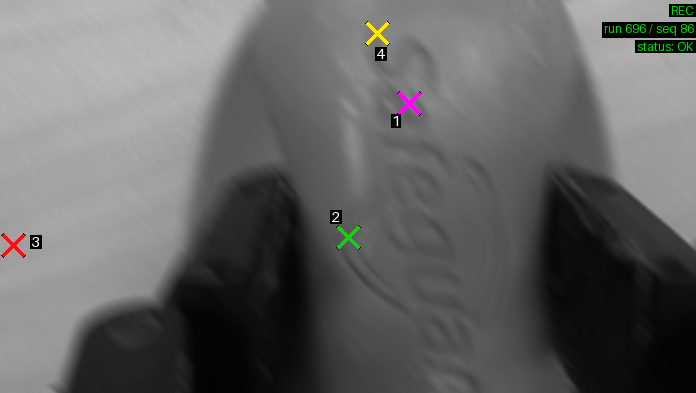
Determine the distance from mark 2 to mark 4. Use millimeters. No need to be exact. My estimate is 28 millimeters.
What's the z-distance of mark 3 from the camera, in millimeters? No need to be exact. It's about 168 millimeters away.
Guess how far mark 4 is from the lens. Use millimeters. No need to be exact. Looks like 83 millimeters.
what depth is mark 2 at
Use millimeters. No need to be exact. Mark 2 sits about 86 millimeters away.
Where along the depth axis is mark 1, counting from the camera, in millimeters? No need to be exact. That's 83 millimeters.
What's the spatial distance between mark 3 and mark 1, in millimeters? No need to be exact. My estimate is 131 millimeters.
